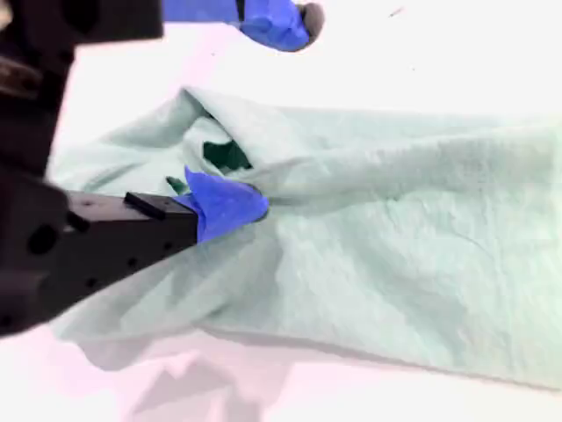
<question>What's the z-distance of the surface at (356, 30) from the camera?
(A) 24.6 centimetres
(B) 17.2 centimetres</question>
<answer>B</answer>
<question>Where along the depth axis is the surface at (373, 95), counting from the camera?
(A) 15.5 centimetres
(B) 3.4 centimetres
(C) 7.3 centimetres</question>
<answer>A</answer>
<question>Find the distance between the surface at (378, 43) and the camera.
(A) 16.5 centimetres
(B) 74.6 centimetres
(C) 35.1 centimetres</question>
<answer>A</answer>
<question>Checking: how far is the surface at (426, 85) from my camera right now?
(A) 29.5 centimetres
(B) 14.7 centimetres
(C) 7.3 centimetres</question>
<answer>B</answer>
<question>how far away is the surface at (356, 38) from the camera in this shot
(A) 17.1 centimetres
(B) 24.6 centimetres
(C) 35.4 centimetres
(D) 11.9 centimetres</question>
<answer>A</answer>
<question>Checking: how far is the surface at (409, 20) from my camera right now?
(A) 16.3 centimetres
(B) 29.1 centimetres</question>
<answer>A</answer>
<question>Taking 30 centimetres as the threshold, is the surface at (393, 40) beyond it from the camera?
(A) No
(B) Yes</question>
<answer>A</answer>
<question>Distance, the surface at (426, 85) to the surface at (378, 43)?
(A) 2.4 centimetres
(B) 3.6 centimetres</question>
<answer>B</answer>
